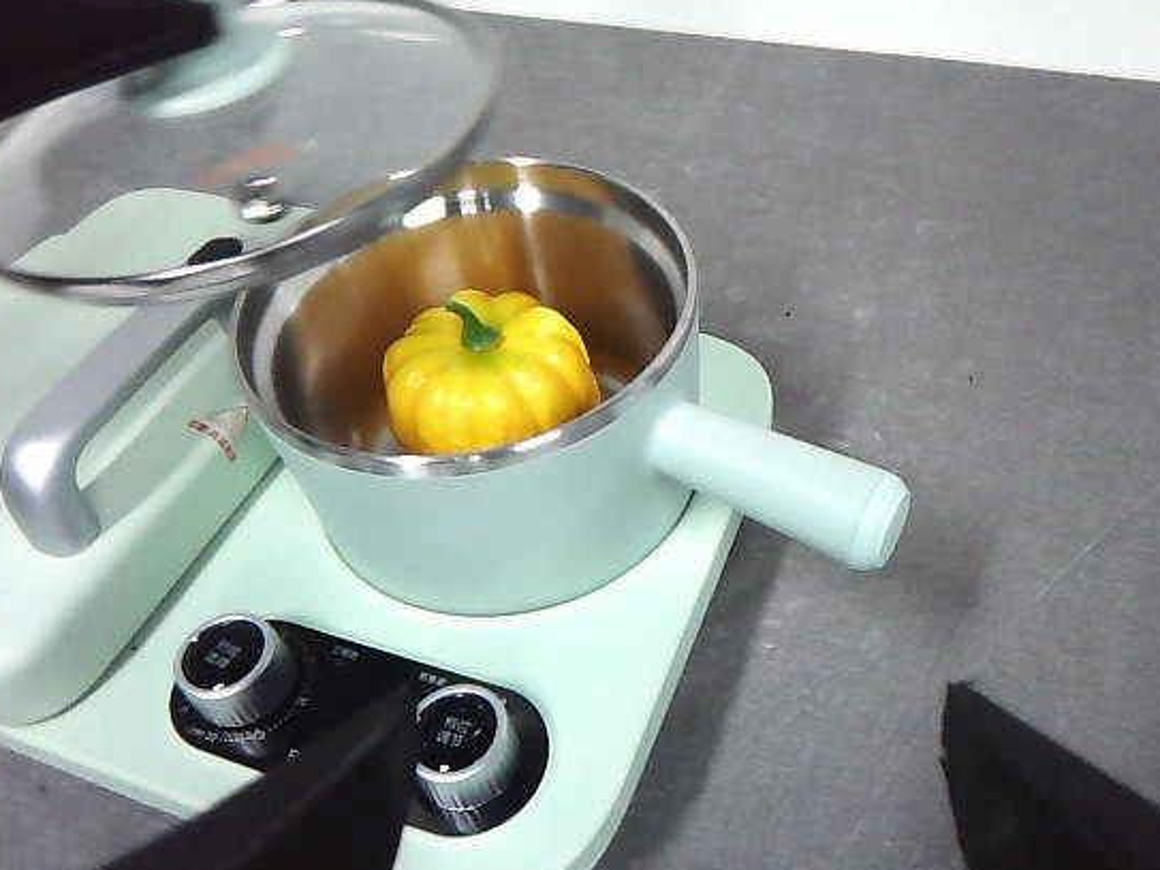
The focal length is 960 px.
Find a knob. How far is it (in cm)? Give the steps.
Position in the image: (236, 667)
Edge pixels: (203, 625), (267, 716)
Apparent size = sqrt((267 - 203)^2 + (716 - 625)^2) = 111 px
Real size ≈ 3.7 cm
Distance = focal length * real size / apparent size = 960 * 3.7 / 111 = 32.0 cm
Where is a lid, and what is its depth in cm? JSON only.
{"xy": [334, 105], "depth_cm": 30.3}
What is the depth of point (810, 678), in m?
0.384
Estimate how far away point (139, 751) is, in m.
0.317
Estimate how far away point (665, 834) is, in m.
0.348
